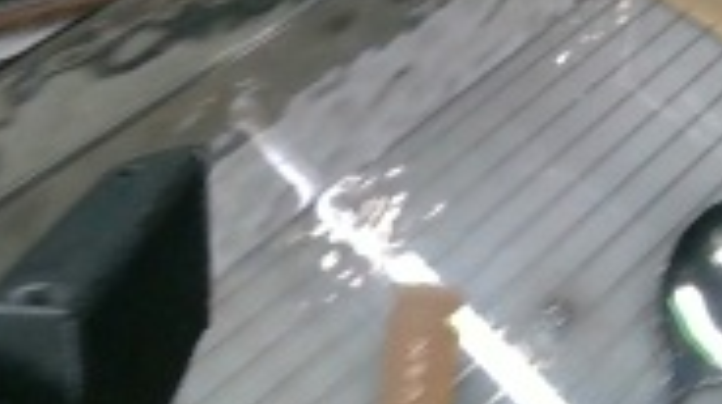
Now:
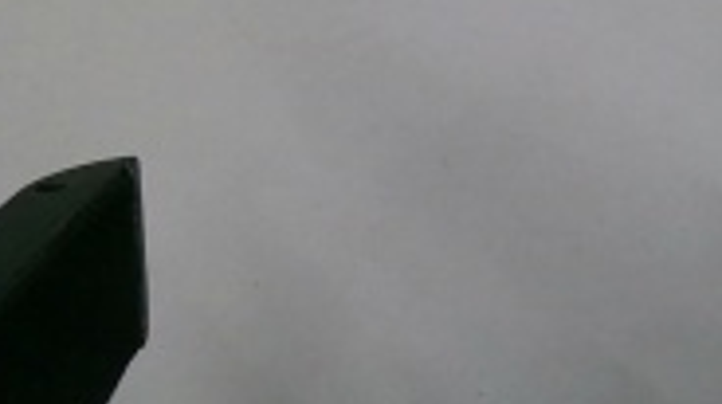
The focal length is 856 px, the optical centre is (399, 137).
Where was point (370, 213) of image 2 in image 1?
out of view
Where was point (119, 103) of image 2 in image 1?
out of view
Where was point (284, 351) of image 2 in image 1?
out of view
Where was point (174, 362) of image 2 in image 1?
out of view
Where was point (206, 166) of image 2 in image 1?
out of view
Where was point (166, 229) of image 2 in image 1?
out of view
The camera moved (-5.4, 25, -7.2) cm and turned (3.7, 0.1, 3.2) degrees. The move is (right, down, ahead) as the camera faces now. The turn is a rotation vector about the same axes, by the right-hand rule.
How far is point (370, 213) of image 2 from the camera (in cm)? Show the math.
In image 1: out of view, so can't triangulate
Depth ≈ 14.8 cm
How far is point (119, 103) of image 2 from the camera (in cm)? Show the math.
In image 1: out of view, so can't triangulate
Depth ≈ 17.1 cm
